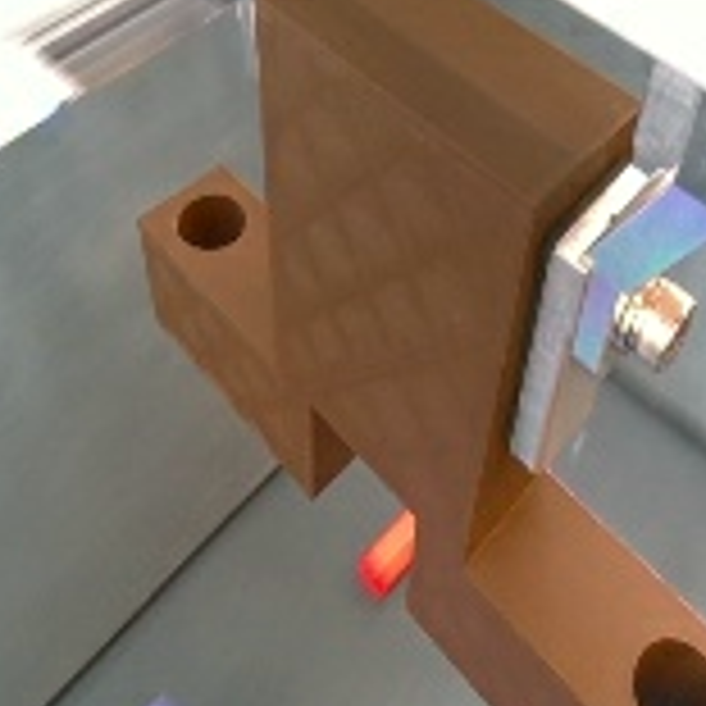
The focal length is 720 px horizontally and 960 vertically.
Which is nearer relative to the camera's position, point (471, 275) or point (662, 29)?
point (662, 29)

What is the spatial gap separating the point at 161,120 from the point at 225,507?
0.603ft

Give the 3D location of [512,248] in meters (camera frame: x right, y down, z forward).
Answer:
(0.025, -0.012, 0.112)

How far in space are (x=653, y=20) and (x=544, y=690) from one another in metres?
0.115

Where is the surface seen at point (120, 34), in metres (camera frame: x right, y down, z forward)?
(-0.259, -0.265, 0.829)

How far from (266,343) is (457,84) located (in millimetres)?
90

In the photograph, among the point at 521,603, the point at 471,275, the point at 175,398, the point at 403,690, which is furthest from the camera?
the point at 175,398

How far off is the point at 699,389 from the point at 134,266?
0.378m

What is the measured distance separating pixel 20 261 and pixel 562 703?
35.4 cm

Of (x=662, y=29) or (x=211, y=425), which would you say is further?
(x=211, y=425)

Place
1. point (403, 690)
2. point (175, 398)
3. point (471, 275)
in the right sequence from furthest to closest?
1. point (175, 398)
2. point (403, 690)
3. point (471, 275)

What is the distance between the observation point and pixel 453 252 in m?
0.123

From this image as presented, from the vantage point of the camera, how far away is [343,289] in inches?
5.97

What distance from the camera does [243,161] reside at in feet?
1.564

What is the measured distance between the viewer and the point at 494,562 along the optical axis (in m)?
0.161

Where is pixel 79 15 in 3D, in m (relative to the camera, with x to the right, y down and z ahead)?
(-0.301, -0.277, 0.820)

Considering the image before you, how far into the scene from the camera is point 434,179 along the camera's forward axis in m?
0.120

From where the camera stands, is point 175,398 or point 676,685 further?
point 175,398

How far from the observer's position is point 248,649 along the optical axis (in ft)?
1.364

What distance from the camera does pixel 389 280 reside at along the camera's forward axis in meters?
0.139

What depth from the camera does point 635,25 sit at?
0.074m

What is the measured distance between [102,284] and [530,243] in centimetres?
35.9

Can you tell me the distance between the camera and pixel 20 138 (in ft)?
1.339
